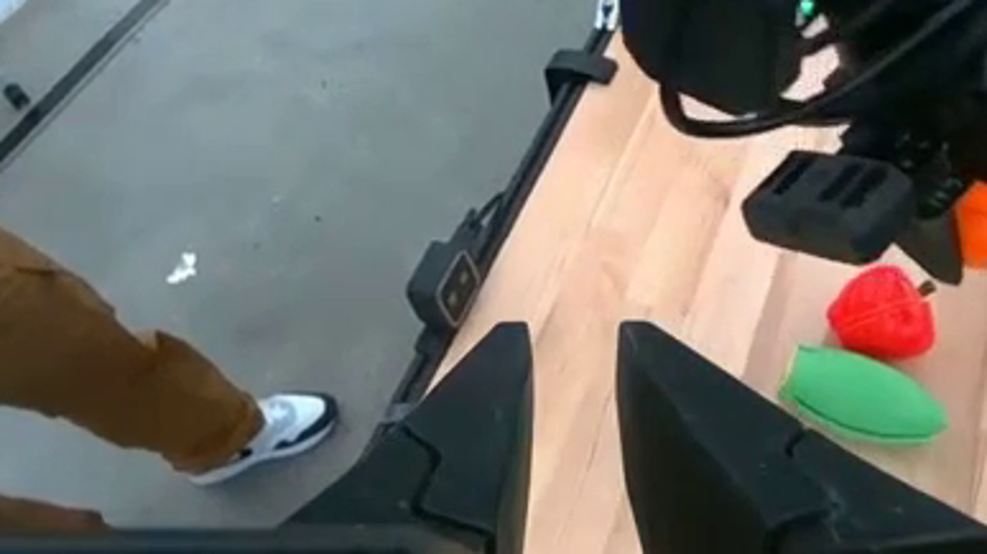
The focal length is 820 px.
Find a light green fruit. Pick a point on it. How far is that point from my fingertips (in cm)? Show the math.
Where the fingertips would meet: pixel (585, 352), depth ≈ 10.9 cm
Light green fruit: pixel (850, 394), depth ≈ 47.0 cm
Ahead = object depth - fingertip depth = 47.0 - 10.9 = 36.1 cm
Right of the fingertips ≈ 18.8 cm
Down from the fingertips ≈ 8.6 cm
Straight-line distance = √(ahead² + right² + down²) = √(36.1² + 18.8² + 8.6²) = 41.6 cm
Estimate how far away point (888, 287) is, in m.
0.49
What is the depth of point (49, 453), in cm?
162.1
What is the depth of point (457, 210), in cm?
183.8
